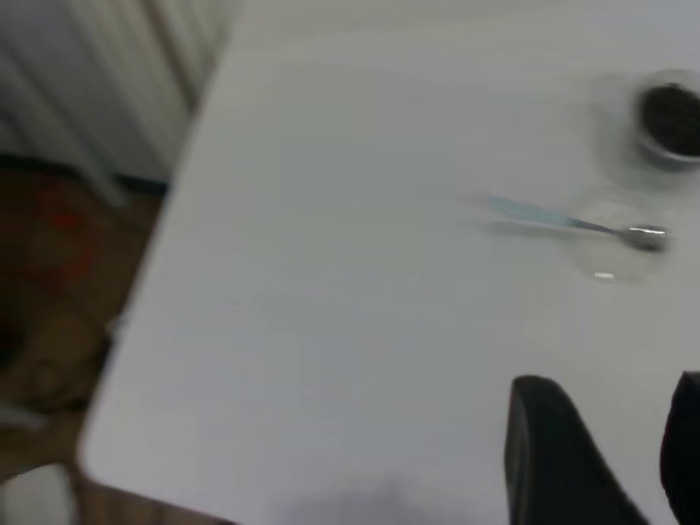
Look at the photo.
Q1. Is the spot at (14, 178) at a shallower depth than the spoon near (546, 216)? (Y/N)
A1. N

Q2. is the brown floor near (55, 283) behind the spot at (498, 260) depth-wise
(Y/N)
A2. Y

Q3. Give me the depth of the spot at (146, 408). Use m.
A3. Somewhere near 0.574 metres.

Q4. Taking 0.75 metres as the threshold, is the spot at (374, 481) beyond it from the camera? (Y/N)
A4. N

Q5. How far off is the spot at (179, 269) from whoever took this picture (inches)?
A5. 24.2 inches from the camera.

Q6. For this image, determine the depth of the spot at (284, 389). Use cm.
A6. Roughly 56.9 centimetres from the viewpoint.

